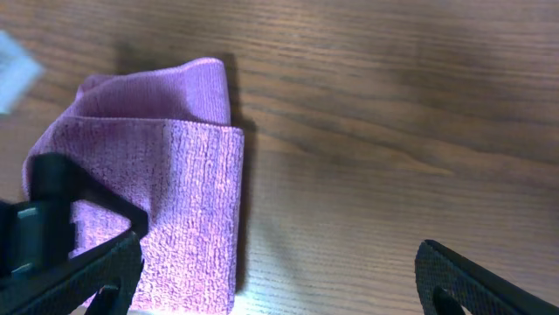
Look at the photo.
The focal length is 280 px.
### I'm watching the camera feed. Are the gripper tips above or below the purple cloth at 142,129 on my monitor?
below

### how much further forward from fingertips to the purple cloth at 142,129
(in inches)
roughly 4.5 inches

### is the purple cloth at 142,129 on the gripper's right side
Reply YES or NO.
NO

